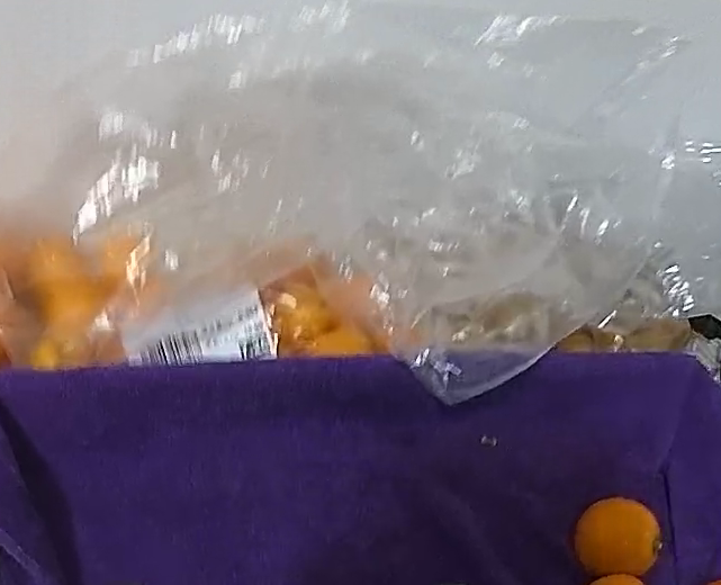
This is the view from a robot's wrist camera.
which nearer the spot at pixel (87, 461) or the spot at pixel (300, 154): the spot at pixel (87, 461)
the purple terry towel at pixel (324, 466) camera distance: 262 millimeters
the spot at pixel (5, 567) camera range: 186 millimeters
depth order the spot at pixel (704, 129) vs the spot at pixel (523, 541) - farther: the spot at pixel (704, 129)
